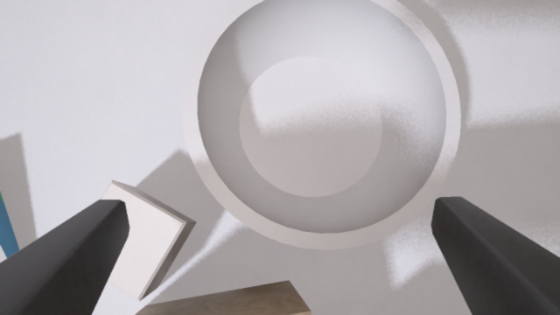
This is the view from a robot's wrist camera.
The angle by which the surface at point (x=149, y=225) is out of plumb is 90 deg.
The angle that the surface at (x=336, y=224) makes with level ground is 70 deg.
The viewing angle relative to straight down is 10 deg.
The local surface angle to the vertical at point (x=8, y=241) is 0 deg.
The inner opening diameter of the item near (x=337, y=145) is 76 mm.
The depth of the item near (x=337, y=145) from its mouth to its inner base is 25 mm.
